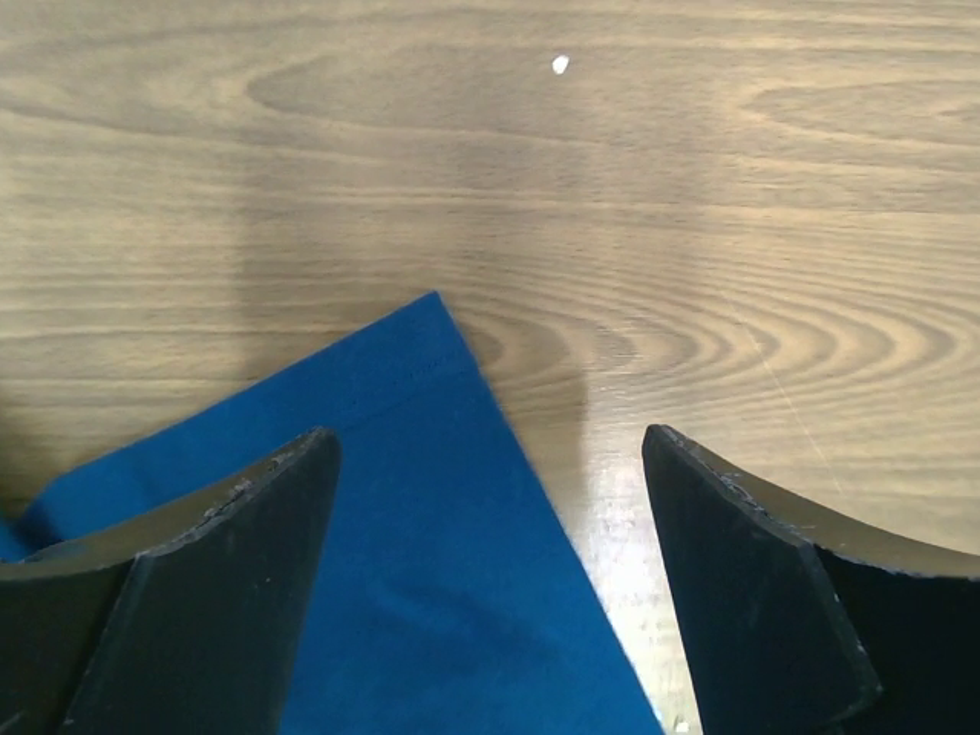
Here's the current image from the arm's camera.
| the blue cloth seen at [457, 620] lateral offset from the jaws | 9 millimeters left. |
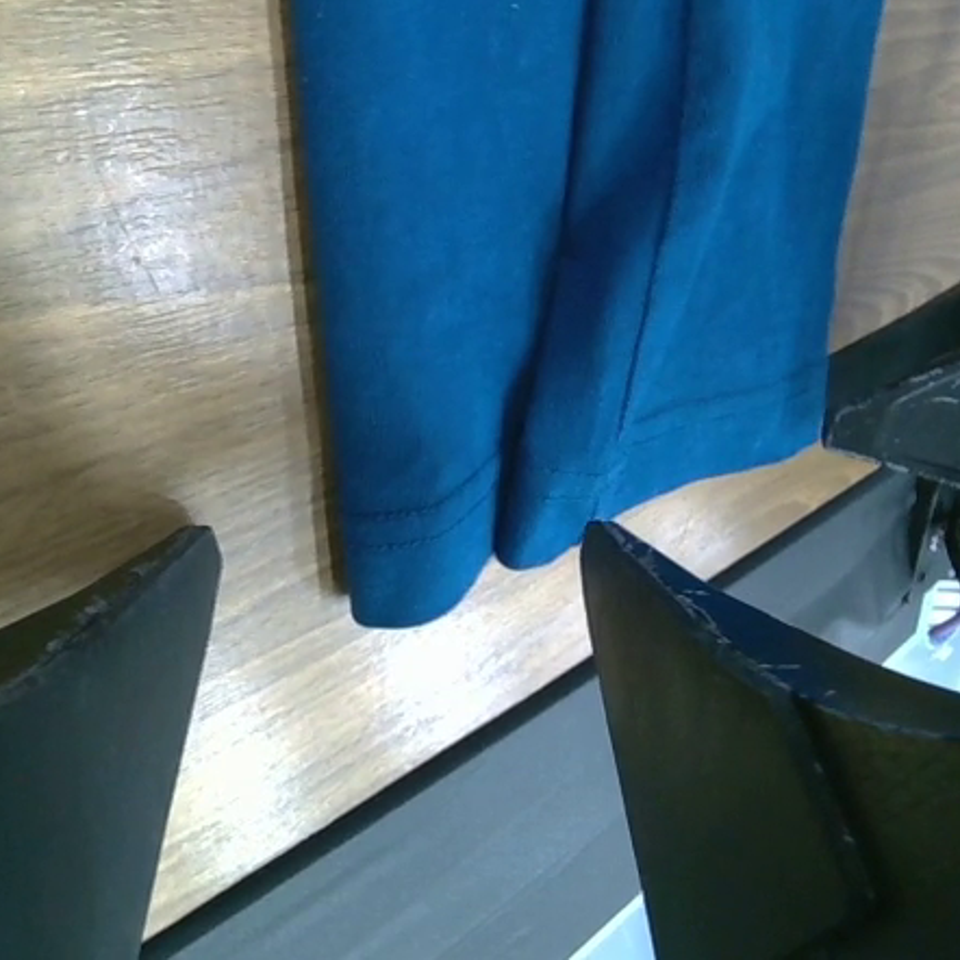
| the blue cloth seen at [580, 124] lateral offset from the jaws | 38 millimeters right. |
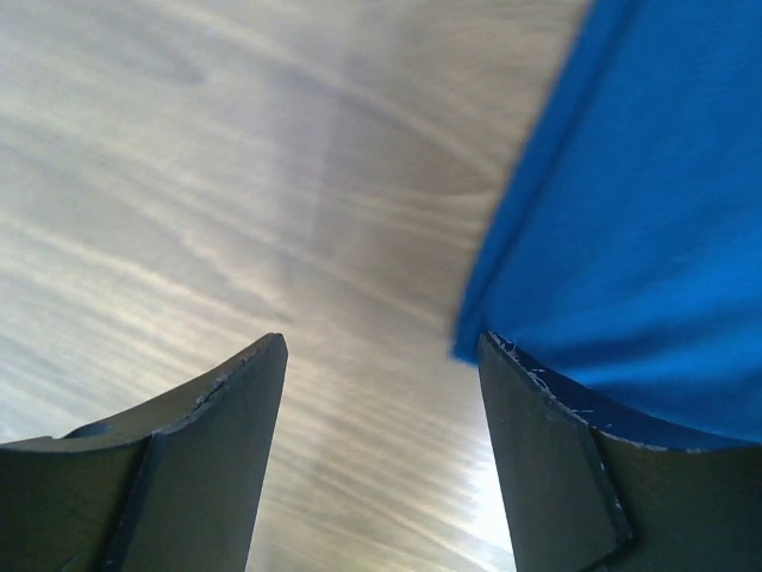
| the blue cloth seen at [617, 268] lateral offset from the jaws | 69 millimeters right. |
